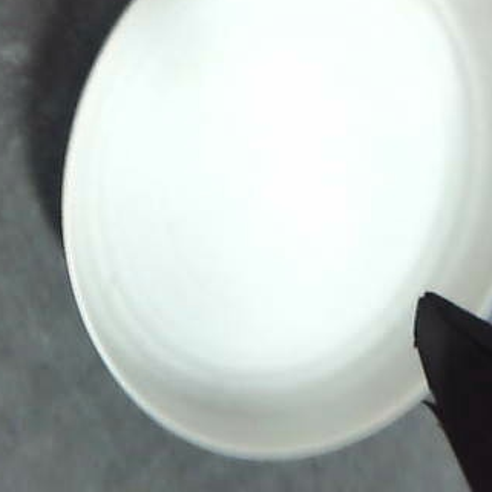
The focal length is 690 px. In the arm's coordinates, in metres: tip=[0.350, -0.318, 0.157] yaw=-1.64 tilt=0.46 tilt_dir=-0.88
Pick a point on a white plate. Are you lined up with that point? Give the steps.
White plate: pixel (301, 147)
Going straight down, the gripper lands at: (40, 215)
Offset right in the image ≈ 0.100 m
Offset up in the image ≈ 0.023 m
Image right, in the arm's axes = (cos(yaw), sin(yaw)) = (cos(-1.64), sin(-1.64)) = (-0.069, -0.998)
Image up, in the arm's axes = (-sin(yaw), cos(yaw)) = (0.998, -0.069)
Move = offset right × image right + offset up × image up = 0.100 × (-0.069, -0.998) + 0.023 × (0.998, -0.069) = (0.016, -0.101) m
Goal = tip + move = (0.350, -0.318) + (0.016, -0.101) = (0.366, -0.419) m
Distance to move = √(0.016² + (-0.101)²) = 0.102 m
Lined up (within 0.02 m)? 0.102 ≥ 0.02, so no
